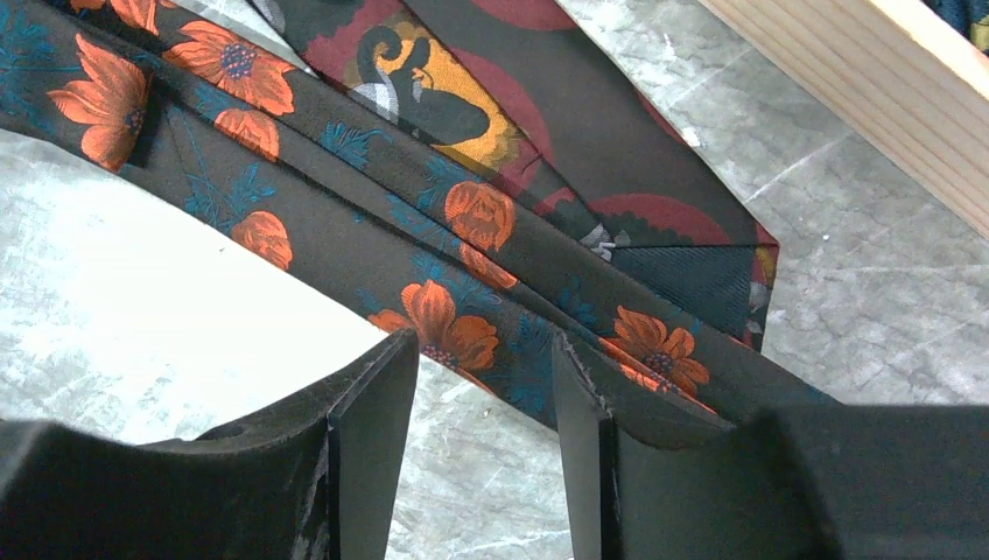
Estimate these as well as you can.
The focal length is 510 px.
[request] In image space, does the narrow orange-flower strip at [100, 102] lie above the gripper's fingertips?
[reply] yes
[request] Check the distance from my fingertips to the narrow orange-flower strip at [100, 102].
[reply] 13.5 cm
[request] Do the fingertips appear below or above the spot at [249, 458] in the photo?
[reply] above
